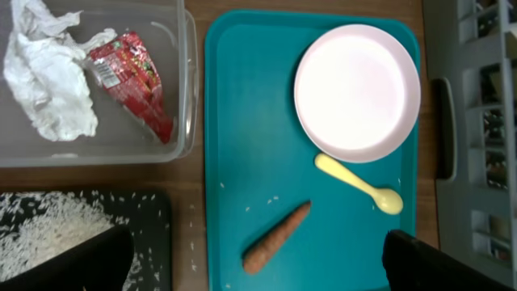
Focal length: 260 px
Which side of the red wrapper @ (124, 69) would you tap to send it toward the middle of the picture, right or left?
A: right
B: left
B
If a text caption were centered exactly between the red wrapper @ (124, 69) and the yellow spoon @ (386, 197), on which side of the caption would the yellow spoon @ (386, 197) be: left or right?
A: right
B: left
A
